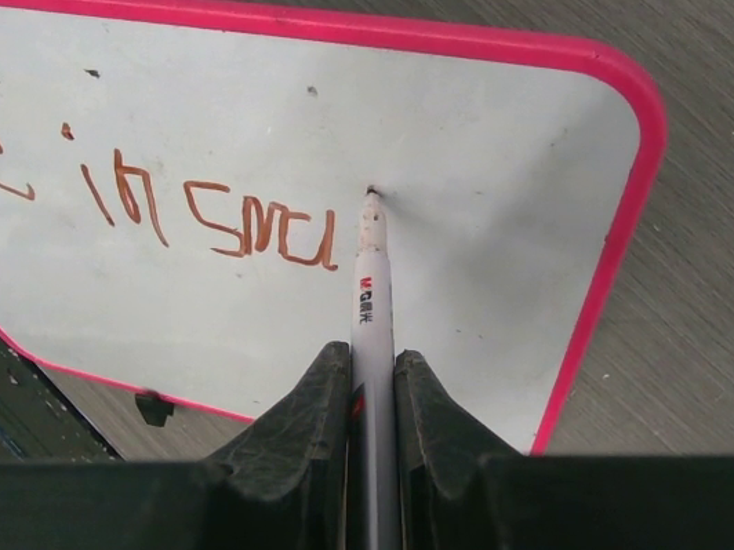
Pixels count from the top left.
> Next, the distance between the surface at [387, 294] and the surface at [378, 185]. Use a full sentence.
distance from the surface at [387, 294] to the surface at [378, 185] is roughly 5 cm
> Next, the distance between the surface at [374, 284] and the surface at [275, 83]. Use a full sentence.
distance from the surface at [374, 284] to the surface at [275, 83] is roughly 6 cm
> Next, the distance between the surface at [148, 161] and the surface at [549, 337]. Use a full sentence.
distance from the surface at [148, 161] to the surface at [549, 337] is roughly 15 cm
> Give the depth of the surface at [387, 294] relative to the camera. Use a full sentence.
The z-distance from the camera to the surface at [387, 294] is 15 cm.
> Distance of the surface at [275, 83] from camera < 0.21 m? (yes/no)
yes
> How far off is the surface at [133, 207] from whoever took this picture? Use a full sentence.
The estimated depth of the surface at [133, 207] from the camera is 23 cm.
